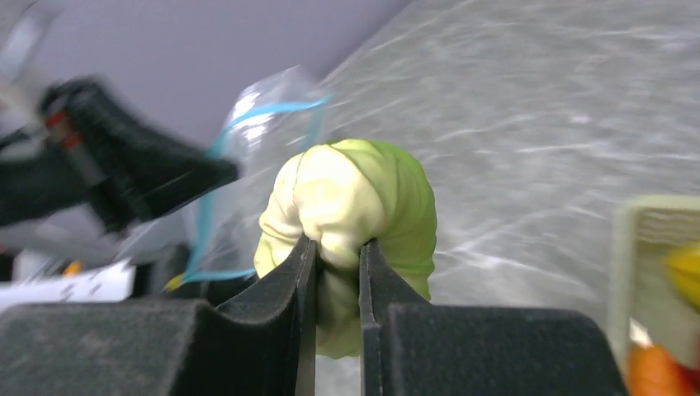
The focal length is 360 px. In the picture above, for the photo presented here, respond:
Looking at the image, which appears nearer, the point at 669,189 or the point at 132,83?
the point at 669,189

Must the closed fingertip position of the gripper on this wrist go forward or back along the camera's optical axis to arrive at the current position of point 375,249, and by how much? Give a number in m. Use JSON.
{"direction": "back", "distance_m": 0.028}

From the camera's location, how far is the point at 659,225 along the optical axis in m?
0.27

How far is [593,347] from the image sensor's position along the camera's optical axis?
31 millimetres

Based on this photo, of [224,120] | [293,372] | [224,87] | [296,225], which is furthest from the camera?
[224,120]

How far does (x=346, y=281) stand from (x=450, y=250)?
0.29m

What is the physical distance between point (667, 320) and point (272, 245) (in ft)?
1.07

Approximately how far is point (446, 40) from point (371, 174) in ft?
1.52

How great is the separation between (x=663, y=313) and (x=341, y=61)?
57.4cm

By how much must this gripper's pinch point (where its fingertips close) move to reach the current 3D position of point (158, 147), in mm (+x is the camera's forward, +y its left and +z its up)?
(110, 139, 54)

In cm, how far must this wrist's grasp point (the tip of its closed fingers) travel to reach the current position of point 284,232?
2.5

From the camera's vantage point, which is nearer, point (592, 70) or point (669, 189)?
point (669, 189)

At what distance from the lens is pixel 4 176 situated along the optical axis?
0.723 ft

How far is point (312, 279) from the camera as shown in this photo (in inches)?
3.72

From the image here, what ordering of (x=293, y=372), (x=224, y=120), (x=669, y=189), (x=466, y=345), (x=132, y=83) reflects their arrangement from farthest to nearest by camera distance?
(x=224, y=120) > (x=132, y=83) > (x=669, y=189) > (x=293, y=372) > (x=466, y=345)

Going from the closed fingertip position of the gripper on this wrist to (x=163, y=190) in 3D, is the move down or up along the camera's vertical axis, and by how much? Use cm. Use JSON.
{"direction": "up", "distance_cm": 2.3}

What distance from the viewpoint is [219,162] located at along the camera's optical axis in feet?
0.96

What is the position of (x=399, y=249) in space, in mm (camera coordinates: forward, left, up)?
(147, -17, -22)

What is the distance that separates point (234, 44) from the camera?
0.55m

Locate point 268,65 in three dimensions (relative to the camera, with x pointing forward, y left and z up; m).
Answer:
(0.600, 0.148, 0.220)

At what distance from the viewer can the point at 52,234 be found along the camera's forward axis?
64.3 centimetres

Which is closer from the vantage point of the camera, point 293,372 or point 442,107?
point 293,372

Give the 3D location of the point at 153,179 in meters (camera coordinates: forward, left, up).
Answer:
(0.268, 0.153, 0.013)

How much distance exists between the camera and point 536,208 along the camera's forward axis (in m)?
0.37

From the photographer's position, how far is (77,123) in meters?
0.23

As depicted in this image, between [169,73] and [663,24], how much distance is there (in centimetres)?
63.5

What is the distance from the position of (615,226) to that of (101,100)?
43.5 centimetres
